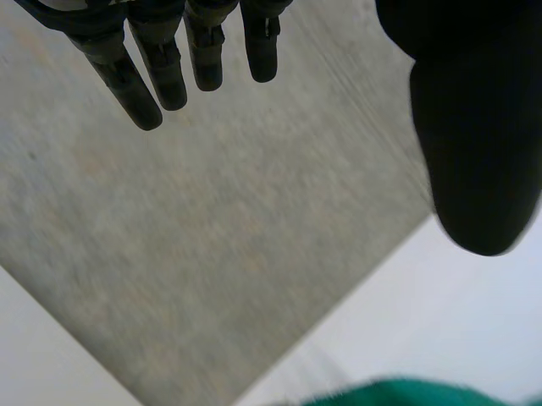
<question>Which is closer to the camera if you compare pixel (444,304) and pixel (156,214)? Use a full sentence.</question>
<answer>When pixel (444,304) and pixel (156,214) are compared by distance to the camera, the closer is pixel (444,304).</answer>
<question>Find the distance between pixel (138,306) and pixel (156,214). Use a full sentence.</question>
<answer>As the crow flies, pixel (138,306) to pixel (156,214) is 5.5 in.</answer>
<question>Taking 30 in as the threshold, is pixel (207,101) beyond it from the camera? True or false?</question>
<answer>false</answer>
